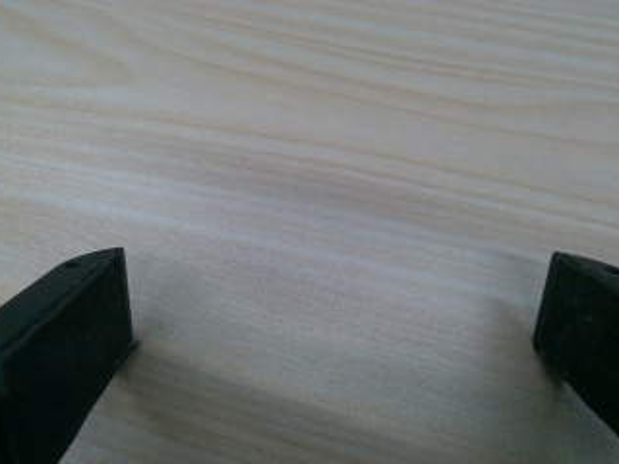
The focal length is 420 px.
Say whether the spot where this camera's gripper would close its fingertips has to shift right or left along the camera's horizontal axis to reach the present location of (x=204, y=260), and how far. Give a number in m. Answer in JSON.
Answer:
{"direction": "left", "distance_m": 0.030}

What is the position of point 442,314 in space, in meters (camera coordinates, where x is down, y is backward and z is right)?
(0.020, -0.104, 0.032)

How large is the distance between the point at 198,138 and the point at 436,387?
0.304 ft

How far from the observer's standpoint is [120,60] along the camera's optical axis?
0.137m

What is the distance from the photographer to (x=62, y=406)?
0.202ft

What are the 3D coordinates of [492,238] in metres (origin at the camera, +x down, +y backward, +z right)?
(0.002, -0.114, 0.048)

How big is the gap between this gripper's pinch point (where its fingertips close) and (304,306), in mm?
16

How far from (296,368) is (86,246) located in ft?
0.205

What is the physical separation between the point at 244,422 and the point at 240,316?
0.93 inches

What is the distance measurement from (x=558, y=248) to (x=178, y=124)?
4.41 inches

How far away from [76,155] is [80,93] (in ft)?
0.082

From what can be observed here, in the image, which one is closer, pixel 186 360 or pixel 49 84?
pixel 186 360

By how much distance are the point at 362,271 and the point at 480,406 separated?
0.040 meters

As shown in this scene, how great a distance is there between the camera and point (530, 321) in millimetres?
104

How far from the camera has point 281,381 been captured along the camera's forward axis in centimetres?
9.4

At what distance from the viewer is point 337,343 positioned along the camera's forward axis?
3.90 inches

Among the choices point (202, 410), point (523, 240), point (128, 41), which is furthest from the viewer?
point (128, 41)

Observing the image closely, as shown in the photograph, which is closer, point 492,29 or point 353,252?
point 353,252

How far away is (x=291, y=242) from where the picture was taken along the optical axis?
11.0 cm

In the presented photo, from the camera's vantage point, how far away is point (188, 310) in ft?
0.330

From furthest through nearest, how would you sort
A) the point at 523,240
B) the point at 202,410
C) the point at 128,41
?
the point at 128,41, the point at 523,240, the point at 202,410

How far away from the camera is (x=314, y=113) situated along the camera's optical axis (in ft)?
0.427

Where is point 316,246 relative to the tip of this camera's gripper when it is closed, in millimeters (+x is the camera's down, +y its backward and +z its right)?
(-3, 3, -2)

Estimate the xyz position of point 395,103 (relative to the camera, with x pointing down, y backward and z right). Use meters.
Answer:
(-0.041, -0.134, 0.027)

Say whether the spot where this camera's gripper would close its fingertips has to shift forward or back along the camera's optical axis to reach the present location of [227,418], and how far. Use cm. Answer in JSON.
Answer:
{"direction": "back", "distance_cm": 2.2}

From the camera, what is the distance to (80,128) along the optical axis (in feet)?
0.406
